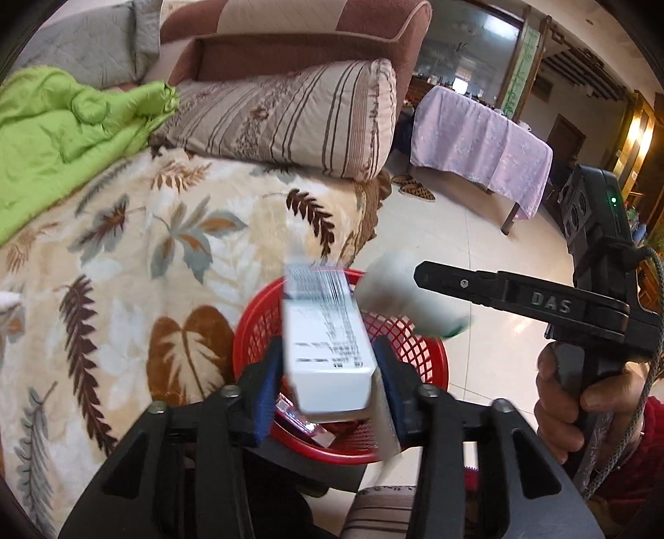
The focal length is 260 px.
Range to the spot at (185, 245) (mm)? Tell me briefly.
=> Measured from the camera, the spot at (185, 245) is 275 millimeters away.
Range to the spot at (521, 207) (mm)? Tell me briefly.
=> Measured from the camera, the spot at (521, 207) is 1408 millimeters away.
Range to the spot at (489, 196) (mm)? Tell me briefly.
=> Measured from the camera, the spot at (489, 196) is 1937 millimeters away.
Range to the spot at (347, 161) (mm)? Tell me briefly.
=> Measured from the camera, the spot at (347, 161) is 415 millimeters away.
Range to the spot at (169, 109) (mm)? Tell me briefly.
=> Measured from the camera, the spot at (169, 109) is 454 millimeters away.
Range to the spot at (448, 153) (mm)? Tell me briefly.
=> Measured from the camera, the spot at (448, 153) is 1431 millimeters away.
